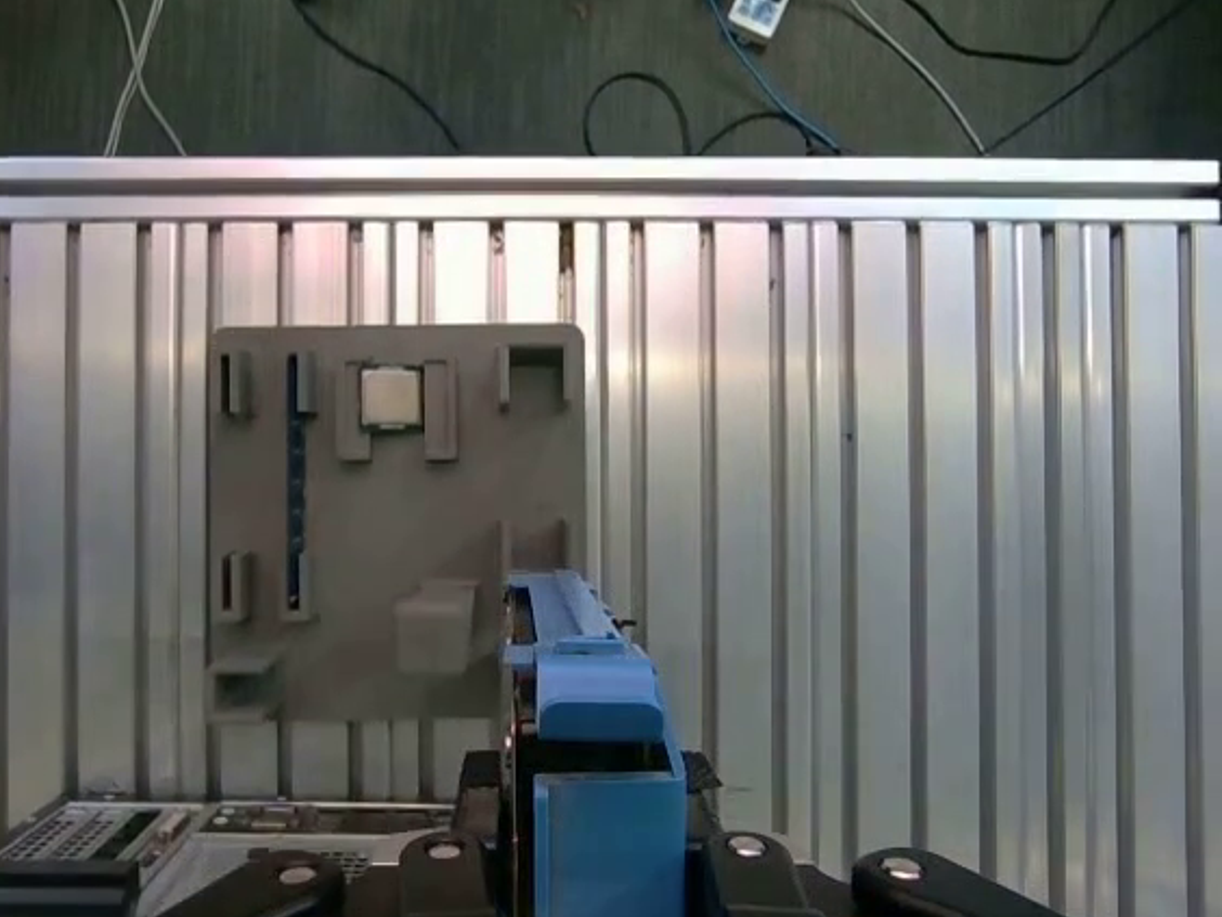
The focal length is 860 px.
A gripper closing on the small square silver chip at 393,395 needs an opening of about 3.3 centimeters.
Relative to the camera, the grey holder at 323,670 sits at a depth of 47.4 centimeters.
Comparing the disk at 592,690 and the small square silver chip at 393,395, the more distant object is the small square silver chip.
